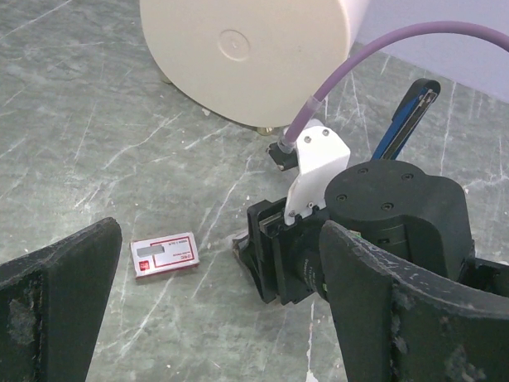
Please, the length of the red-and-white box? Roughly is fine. 0.07 meters.
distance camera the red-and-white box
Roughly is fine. 0.38 meters.
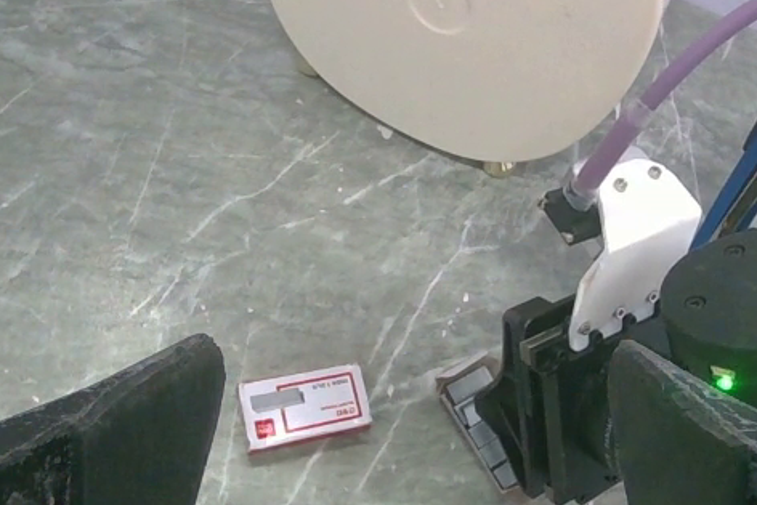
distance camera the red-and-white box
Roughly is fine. 0.38 meters.
